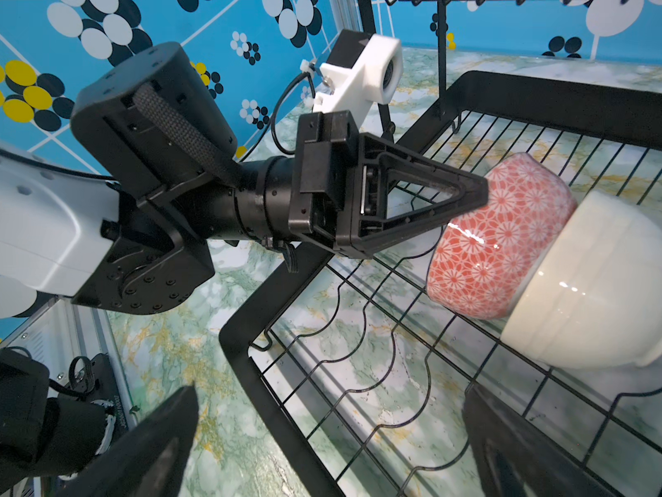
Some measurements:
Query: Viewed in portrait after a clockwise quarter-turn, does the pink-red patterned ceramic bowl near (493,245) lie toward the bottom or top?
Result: bottom
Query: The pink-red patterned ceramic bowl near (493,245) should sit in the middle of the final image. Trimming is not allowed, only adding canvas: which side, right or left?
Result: right
